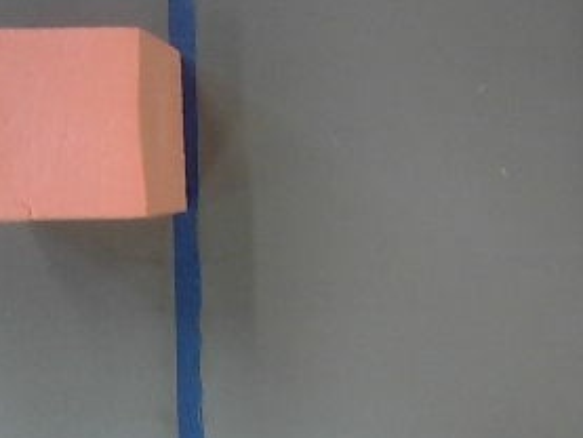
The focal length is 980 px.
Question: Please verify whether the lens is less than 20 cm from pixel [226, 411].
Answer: no

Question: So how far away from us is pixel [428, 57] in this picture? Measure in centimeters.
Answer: 37.0 cm

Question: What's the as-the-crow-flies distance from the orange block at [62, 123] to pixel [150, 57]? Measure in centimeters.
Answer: 3.6 cm

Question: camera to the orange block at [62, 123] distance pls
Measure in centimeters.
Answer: 32.0 cm

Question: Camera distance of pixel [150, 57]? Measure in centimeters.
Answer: 33.3 cm

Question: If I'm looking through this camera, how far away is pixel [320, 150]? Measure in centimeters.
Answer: 37.5 cm

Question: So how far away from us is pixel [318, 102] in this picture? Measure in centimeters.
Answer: 37.4 cm

